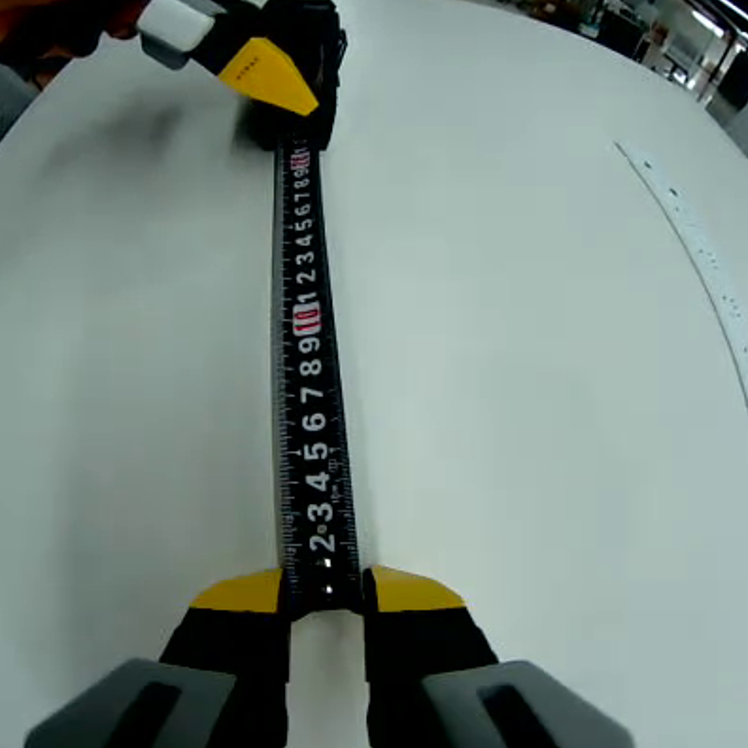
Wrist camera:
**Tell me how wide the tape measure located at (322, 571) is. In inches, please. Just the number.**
0.9

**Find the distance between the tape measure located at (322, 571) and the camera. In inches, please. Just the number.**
4.3

